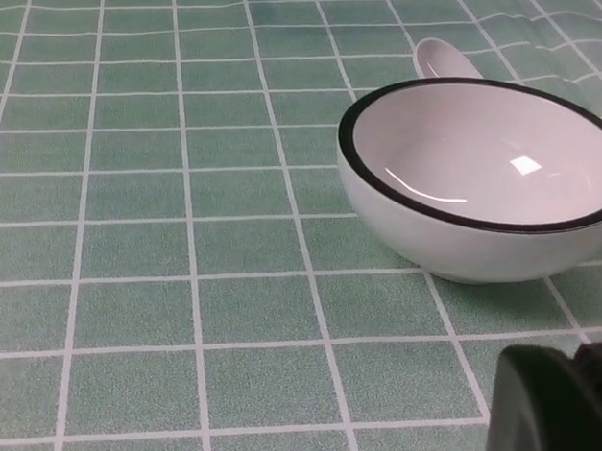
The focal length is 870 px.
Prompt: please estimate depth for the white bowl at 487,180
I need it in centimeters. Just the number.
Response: 37.4

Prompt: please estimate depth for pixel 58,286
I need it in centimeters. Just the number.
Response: 33.9

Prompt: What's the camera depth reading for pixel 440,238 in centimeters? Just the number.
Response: 30.8

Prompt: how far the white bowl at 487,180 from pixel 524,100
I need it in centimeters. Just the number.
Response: 4.0

